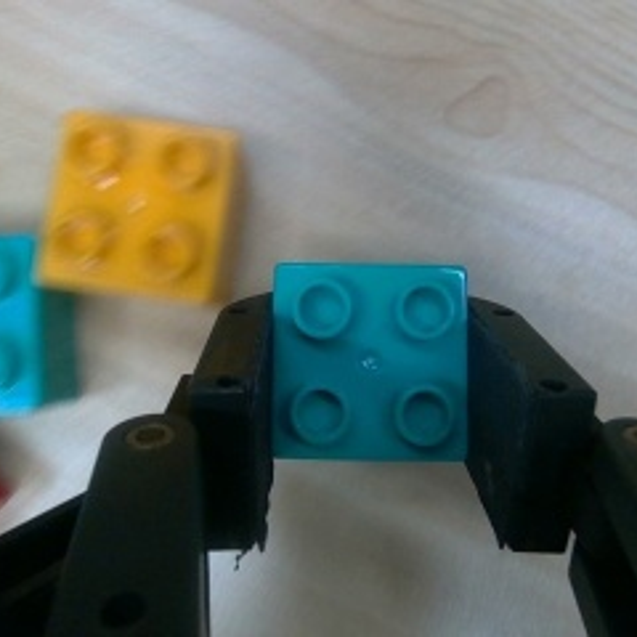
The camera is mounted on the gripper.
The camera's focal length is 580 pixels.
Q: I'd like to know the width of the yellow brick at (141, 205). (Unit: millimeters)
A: 32
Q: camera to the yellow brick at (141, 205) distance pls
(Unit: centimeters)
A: 10.2
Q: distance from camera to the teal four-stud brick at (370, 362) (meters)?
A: 0.090
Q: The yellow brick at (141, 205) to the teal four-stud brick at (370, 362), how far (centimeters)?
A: 4.9
